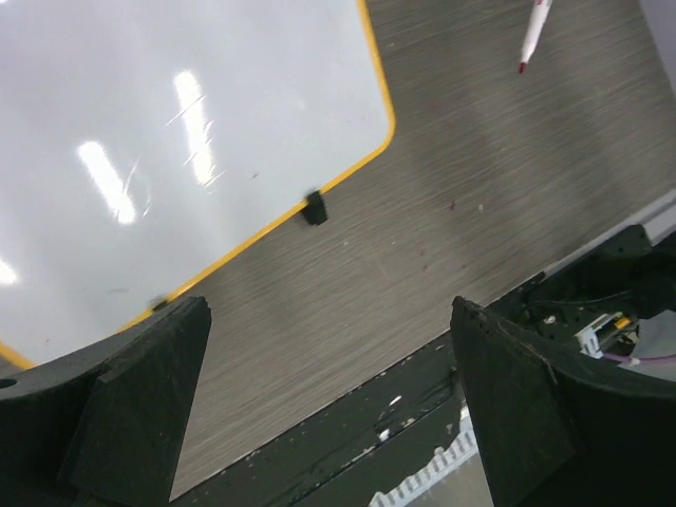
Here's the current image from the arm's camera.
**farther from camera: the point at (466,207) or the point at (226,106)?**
point at (466,207)

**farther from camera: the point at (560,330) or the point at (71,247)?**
point at (560,330)

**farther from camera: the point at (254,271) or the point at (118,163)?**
point at (254,271)

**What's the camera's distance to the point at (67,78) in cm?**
23.1

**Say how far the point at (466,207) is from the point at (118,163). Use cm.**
32.8

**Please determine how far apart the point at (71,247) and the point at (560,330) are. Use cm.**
47.3

